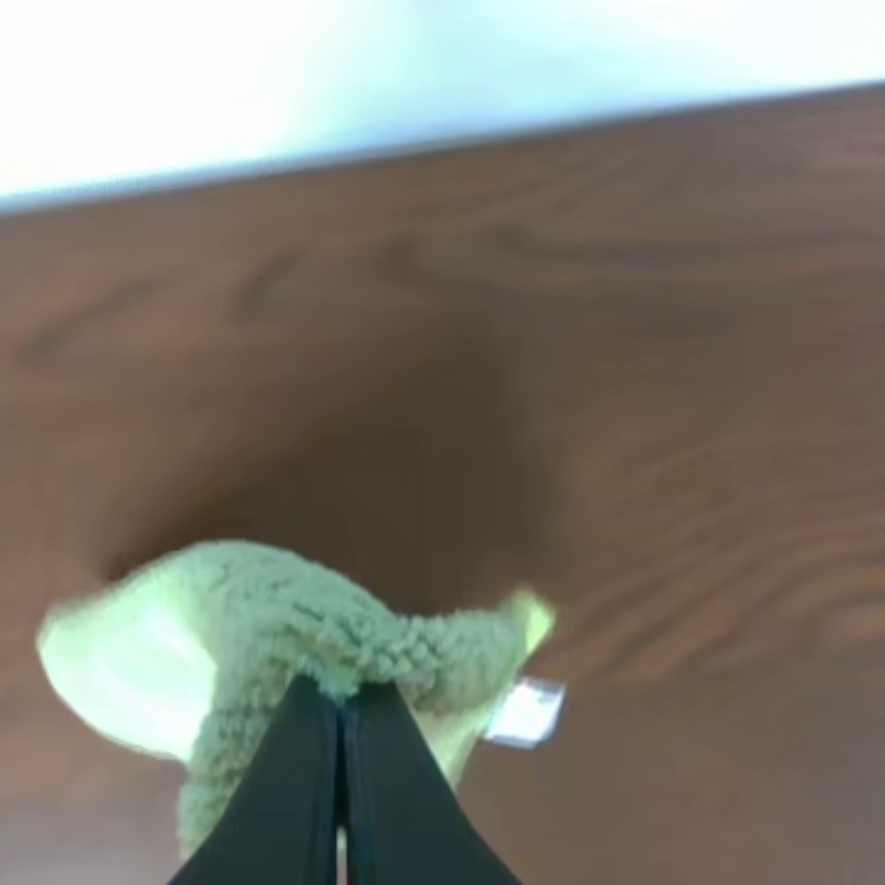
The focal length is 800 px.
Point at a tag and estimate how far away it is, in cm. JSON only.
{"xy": [524, 716], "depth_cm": 42.1}
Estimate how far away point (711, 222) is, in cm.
51.0
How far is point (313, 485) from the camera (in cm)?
45.6
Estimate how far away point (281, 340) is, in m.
0.483
